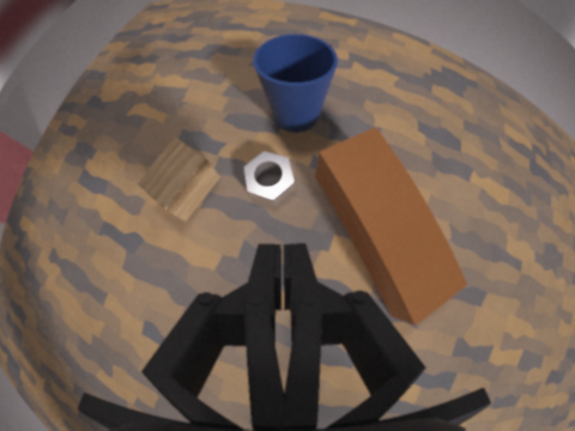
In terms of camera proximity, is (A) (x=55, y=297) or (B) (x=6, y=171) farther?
(B) (x=6, y=171)

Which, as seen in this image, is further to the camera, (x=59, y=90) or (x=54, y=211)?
(x=59, y=90)

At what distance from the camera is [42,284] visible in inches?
8.20

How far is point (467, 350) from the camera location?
0.591ft

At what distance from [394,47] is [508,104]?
19.6 centimetres

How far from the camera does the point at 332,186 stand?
19.3 centimetres

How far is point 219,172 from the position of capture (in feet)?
0.761

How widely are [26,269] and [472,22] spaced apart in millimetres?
2838

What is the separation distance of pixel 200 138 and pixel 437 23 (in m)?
2.069

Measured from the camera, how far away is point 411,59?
266 mm

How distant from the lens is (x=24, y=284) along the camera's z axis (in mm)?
208

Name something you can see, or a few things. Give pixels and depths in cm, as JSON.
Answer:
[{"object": "nut", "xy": [264, 167], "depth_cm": 22.0}, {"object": "block", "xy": [389, 225], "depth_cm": 16.6}, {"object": "cup", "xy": [295, 66], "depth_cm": 20.8}]

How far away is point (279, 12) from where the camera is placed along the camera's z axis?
0.297 metres

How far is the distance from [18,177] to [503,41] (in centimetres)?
366.0

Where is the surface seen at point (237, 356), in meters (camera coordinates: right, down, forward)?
(-0.042, 0.121, 0.191)

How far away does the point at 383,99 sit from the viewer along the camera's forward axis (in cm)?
24.8

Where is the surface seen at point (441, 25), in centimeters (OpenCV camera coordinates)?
(114.4, -139.7, 124.6)

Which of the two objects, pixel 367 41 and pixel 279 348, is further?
pixel 367 41
